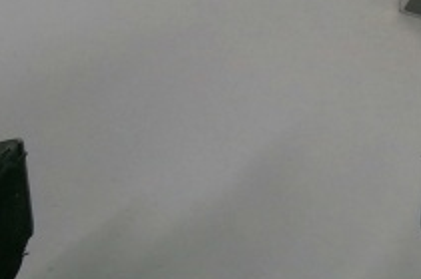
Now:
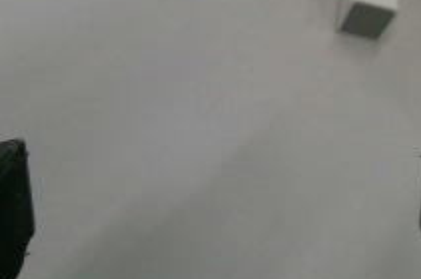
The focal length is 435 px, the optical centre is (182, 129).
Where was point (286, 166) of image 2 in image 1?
[359, 119]
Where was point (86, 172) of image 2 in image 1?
[175, 110]
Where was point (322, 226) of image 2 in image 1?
[396, 171]
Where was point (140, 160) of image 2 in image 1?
[224, 104]
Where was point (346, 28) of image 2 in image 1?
[409, 9]
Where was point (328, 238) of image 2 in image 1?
[402, 182]
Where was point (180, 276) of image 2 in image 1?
[265, 203]
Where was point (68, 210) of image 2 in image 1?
[159, 140]
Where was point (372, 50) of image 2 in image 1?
out of view
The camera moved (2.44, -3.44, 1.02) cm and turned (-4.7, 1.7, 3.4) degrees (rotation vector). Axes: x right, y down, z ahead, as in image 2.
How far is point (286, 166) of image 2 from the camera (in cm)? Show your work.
Same point in image 1: (359, 119)
Lens distortion: small
Corrected for the turn = (359, 119) rotated by (4.7, -1.7, -3.4) degrees = (343, 73)
Parallax in y = 73 - 166 = -93 px
Pixels from centre = 73 - 129 = -56 px
Depth = (focal length * move down - pixels from centre * move ahead) / parallax = (435 * (-3.44) - (-56) * 1.02) / (-93) = (-1496.4 - (-57.12)) / (-93) = -1439.28 / (-93) = 15.5 cm
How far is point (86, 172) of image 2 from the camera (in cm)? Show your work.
Same point in image 1: (175, 110)
Lens distortion: small
Corrected for the turn = (175, 110) rotated by (4.7, -1.7, -3.4) degrees = (160, 75)
Parallax in y = 75 - 172 = -97 px
Pixels from centre = 75 - 129 = -54 px
Depth = (focal length * move down - pixels from centre * move ahead) / parallax = (435 * (-3.44) - (-54) * 1.02) / (-97) = (-1496.4 - (-55.08)) / (-97) = -1441.32 / (-97) = 14.9 cm
